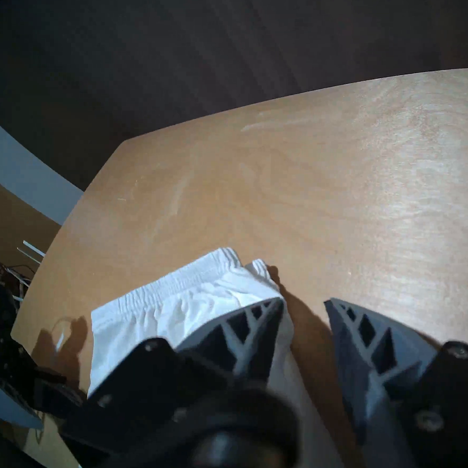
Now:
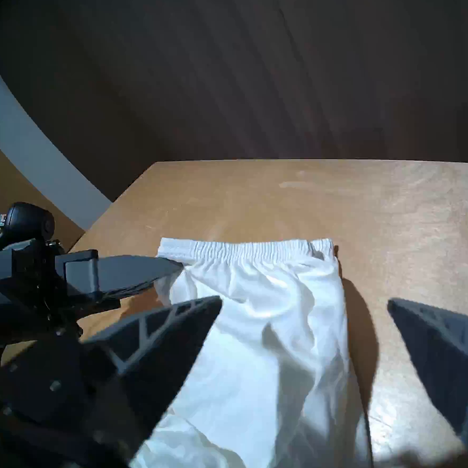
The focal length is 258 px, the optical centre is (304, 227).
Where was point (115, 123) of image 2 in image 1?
[83, 118]
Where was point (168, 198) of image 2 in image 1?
[135, 170]
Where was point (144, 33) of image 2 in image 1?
[99, 22]
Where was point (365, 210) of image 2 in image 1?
[326, 133]
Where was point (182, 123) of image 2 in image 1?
[149, 106]
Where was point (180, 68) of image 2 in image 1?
[138, 49]
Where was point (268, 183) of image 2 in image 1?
[229, 131]
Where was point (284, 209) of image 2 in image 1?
[246, 150]
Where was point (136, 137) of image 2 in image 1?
[105, 130]
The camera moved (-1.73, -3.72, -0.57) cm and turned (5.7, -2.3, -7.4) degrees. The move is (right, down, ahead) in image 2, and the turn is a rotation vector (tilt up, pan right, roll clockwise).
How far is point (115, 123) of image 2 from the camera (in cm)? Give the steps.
Same point in image 1: (83, 118)
Lens distortion: too large to triangulate
Estimated depth ≈ 170.3 cm
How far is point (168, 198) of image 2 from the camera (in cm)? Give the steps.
Same point in image 1: (135, 170)
Lens distortion: too large to triangulate
Estimated depth ≈ 41.0 cm
